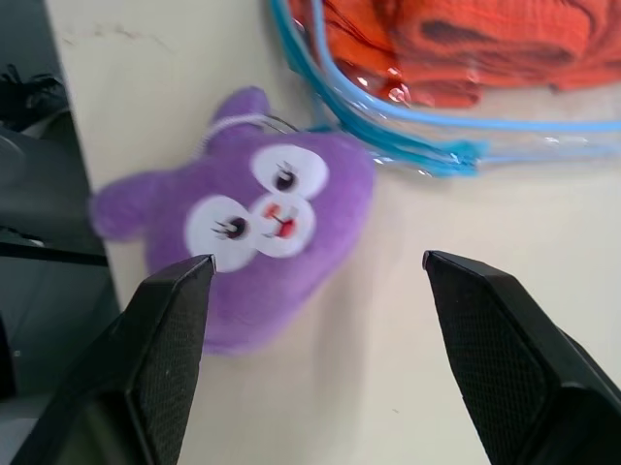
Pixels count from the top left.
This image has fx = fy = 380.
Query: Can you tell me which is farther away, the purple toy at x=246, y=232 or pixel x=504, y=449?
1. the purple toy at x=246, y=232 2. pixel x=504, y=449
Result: 1
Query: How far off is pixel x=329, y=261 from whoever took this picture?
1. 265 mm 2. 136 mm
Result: 2
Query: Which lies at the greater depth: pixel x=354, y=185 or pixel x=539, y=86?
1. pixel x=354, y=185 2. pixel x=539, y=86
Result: 2
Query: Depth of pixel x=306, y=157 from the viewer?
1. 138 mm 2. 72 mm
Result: 1
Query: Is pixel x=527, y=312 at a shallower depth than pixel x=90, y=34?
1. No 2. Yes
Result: 2
